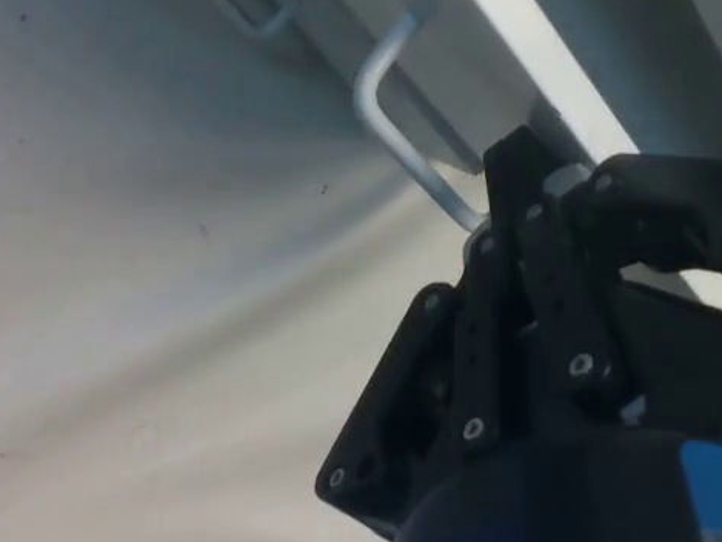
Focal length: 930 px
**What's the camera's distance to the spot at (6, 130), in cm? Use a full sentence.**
From the viewpoint of this photo, the spot at (6, 130) is 47.8 centimetres away.

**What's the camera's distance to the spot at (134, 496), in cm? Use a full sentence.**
From the viewpoint of this photo, the spot at (134, 496) is 57.2 centimetres away.

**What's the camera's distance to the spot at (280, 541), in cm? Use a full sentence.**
From the viewpoint of this photo, the spot at (280, 541) is 63.5 centimetres away.

